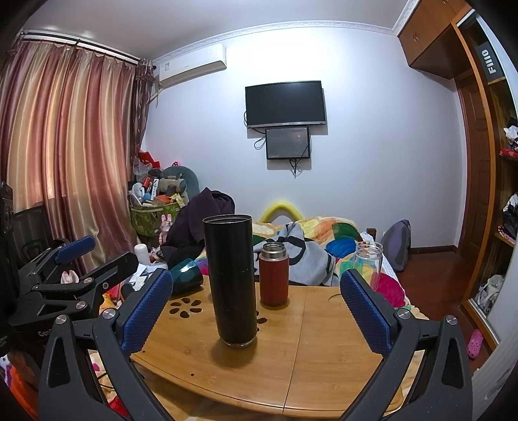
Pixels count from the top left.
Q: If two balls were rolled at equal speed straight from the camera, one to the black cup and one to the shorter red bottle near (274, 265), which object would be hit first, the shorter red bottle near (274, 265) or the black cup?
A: the black cup
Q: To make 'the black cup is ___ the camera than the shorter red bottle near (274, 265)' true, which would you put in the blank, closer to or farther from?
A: closer to
